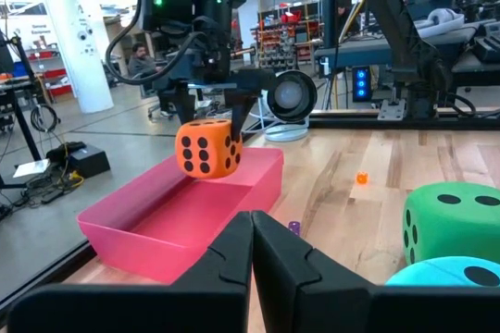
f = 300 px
<question>Distance from the jaw tips to the orange die near (207, 152) along the approach axis, in mm?</question>
<answer>Roughly 289 mm.</answer>
<question>Distance from the jaw tips to the bright green die near (460, 214) along the approach axis, in mm?</question>
<answer>Around 115 mm to go.</answer>
<question>Where does the orange die near (207, 152) sit, left or right, with respect to the gripper?</question>
<answer>Going by the photo, left.</answer>
<question>In this wrist-cam shot, is the bright green die near (460, 214) on the left or the right side of the fingers?</question>
<answer>For the bright green die near (460, 214), it's right.</answer>
